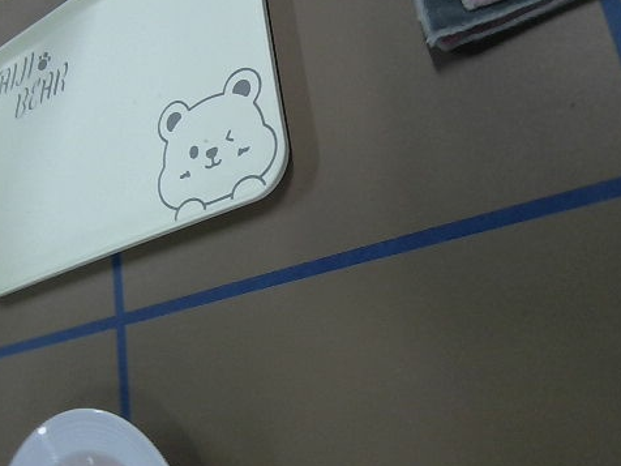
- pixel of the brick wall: No brick wall in view.
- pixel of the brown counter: column 463, row 355
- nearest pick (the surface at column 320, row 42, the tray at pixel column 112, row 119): The surface at column 320, row 42.
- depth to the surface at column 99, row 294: 498 mm.
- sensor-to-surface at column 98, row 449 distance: 436 mm.
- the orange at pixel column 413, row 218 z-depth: Not in view.
